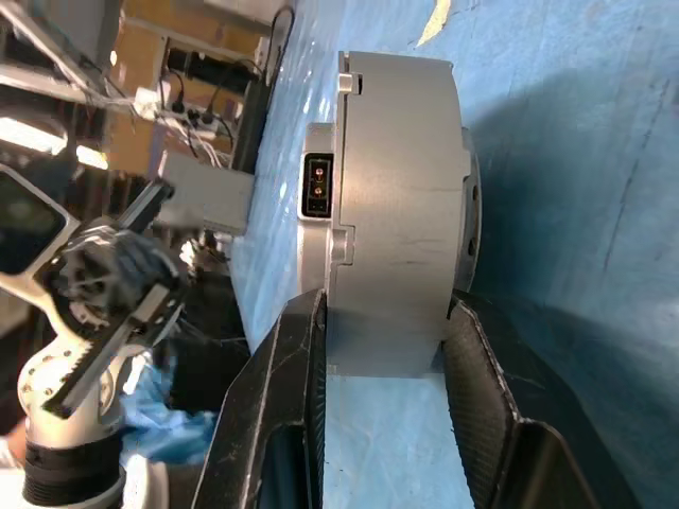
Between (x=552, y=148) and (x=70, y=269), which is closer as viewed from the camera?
(x=552, y=148)

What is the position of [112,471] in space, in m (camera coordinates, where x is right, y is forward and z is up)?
(-0.157, 0.293, -0.152)

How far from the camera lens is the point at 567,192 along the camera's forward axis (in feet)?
0.333

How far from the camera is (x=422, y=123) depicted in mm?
89

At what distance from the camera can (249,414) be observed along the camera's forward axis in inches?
2.47

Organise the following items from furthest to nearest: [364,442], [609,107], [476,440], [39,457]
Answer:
[39,457] → [364,442] → [609,107] → [476,440]

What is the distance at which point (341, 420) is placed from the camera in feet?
0.620

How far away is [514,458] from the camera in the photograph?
6.2cm

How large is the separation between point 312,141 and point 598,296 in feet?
0.235

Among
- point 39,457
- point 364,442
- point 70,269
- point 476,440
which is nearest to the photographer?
point 476,440

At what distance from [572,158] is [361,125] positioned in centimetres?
5.5

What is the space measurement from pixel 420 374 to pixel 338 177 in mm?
52

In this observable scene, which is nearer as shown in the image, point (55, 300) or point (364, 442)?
point (364, 442)

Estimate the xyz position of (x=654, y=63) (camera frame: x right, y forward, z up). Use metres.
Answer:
(0.067, 0.088, 0.041)

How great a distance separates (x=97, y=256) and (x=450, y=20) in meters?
0.188

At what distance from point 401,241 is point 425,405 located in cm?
7.3

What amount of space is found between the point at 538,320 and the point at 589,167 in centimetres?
3.8

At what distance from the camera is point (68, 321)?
7.82 inches

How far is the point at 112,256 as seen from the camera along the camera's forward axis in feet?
0.625

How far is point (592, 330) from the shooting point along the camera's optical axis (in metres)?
0.088

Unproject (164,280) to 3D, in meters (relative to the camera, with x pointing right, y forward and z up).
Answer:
(-0.084, 0.205, -0.012)

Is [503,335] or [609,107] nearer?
[503,335]

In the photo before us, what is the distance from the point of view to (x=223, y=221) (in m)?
0.684
